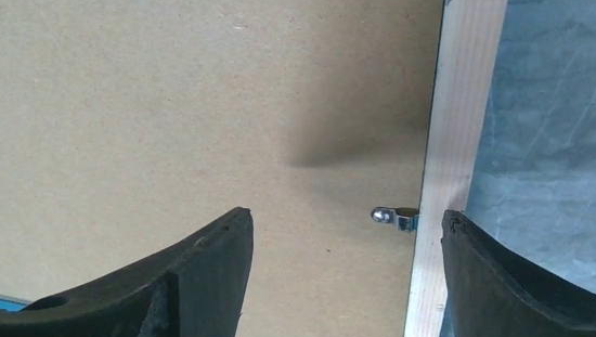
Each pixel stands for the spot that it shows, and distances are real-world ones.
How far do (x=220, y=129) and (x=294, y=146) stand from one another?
1.14 inches

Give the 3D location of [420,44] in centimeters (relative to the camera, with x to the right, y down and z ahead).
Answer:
(3.7, -3.7, 13.6)

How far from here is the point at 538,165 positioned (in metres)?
0.149

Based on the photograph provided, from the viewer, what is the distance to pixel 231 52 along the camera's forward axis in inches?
6.25

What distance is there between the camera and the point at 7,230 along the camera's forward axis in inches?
10.66

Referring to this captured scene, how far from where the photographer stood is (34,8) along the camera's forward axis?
0.575 ft

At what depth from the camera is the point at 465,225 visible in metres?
0.120

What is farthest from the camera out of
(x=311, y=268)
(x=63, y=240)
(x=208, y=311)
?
(x=63, y=240)

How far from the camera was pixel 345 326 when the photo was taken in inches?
9.18

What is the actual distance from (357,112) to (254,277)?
0.109 meters

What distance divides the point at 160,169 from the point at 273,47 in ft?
0.268

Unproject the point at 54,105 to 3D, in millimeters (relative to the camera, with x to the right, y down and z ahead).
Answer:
(-96, -25, 201)

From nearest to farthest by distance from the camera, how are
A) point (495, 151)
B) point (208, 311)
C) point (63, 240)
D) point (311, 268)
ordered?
1. point (208, 311)
2. point (495, 151)
3. point (311, 268)
4. point (63, 240)

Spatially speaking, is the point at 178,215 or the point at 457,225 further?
the point at 178,215

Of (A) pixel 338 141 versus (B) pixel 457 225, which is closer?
(B) pixel 457 225

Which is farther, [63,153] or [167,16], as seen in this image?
[63,153]

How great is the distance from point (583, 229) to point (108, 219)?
0.207 meters

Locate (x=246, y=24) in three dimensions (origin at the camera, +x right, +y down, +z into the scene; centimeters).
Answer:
(-1.6, -4.5, 15.1)

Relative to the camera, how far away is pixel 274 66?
0.515 ft

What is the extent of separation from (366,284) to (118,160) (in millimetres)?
119

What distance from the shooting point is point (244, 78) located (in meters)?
0.164

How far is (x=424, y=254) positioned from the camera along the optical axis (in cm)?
16.9

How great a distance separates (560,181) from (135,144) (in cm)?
16.3
